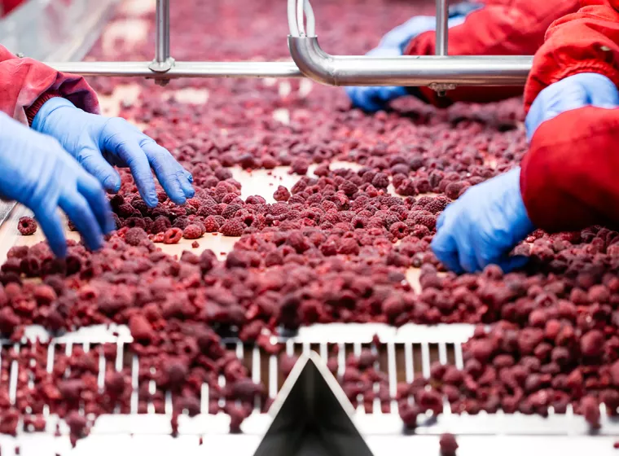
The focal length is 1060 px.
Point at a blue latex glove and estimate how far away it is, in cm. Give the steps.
Location: (113, 150)
Edge pixels: (40, 109), (193, 194)
Apparent span = sqrt((193 - 40)**2 + (194 - 109)**2) = 175 px
True span ~ 19.2 cm
Depth = focal length * true span / apparent span = 1060 * 19.2 / 175 = 116.3 cm
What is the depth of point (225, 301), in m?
0.940
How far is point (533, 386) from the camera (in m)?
0.938
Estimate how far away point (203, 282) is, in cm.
97.5
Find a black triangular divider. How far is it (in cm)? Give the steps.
Location: (312, 416)
Edge pixels: (300, 357), (320, 455)
Apparent span = sqrt((320 - 300)**2 + (455 - 357)**2) = 100 px
True span ~ 9.1 cm
Depth = focal length * true span / apparent span = 1060 * 9.1 / 100 = 96.5 cm
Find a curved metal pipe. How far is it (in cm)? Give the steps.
Location: (408, 67)
Edge pixels: (296, 63), (528, 72)
Apparent span = sqrt((528 - 296)**2 + (72 - 63)**2) = 232 px
True span ~ 29.4 cm
Depth = focal length * true span / apparent span = 1060 * 29.4 / 232 = 134.3 cm
